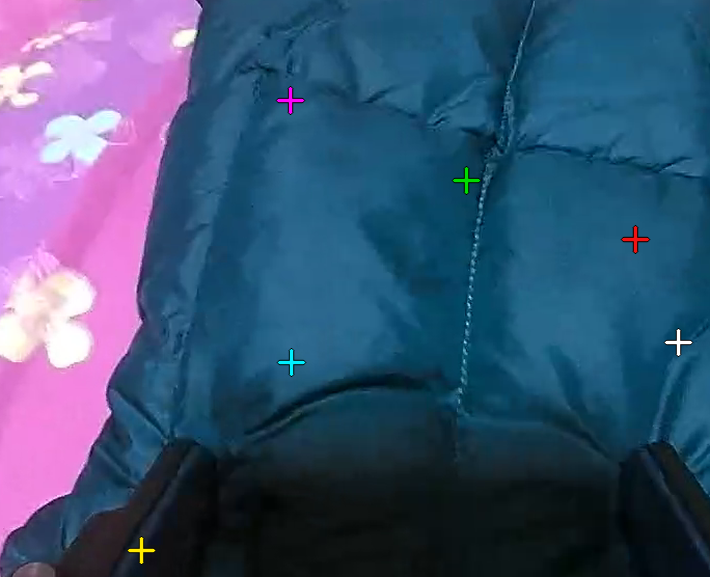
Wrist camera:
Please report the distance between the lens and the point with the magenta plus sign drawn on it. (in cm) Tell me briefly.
Roughly 14.7 cm from the viewpoint.
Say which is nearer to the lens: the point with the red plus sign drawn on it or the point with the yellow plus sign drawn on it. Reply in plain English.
Looks like the point with the yellow plus sign drawn on it.
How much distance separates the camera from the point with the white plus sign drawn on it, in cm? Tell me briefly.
11.7 cm, roughly.
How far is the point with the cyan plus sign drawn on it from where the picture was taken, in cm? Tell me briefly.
Depth: 12.2 cm.
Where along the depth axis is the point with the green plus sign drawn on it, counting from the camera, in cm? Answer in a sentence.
The depth is 14.1 cm.
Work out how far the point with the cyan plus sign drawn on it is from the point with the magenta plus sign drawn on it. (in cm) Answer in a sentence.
They're about 6.4 cm apart.
